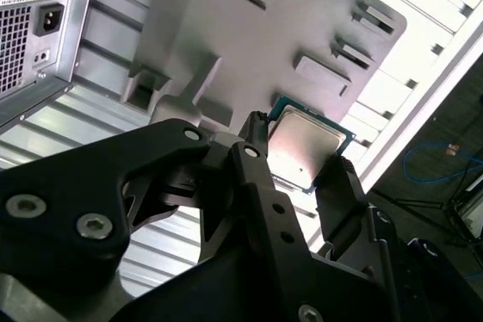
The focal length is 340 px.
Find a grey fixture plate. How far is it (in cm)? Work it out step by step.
Location: (200, 17)
Edge pixels: (137, 50), (389, 50)
Size in pixels = 389 - 137 = 252 px
Actual size ≈ 24.5 cm
Depth = focal length × actual size / size in pixels = 340 × 24.5 / 252 = 33.1 cm
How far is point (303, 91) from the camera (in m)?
0.351
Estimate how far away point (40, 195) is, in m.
0.065
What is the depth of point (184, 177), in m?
0.106
